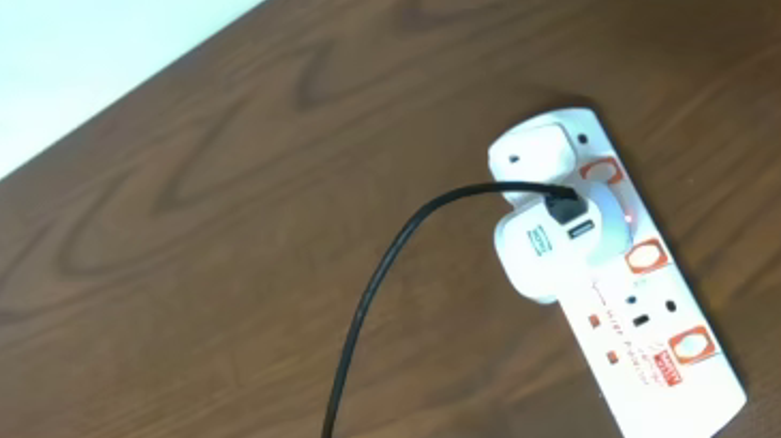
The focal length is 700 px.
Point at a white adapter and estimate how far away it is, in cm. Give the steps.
Position in the image: (591, 261)
Edge pixels: (623, 433), (734, 373)
Size in pixels = √((734 - 623)² + (433 - 373)²) = 126 px
Real size ≈ 6.5 cm
Depth = focal length × real size / size in pixels = 700 × 6.5 / 126 = 36.1 cm
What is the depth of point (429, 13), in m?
0.47
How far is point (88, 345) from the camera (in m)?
0.53
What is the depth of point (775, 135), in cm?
38.8
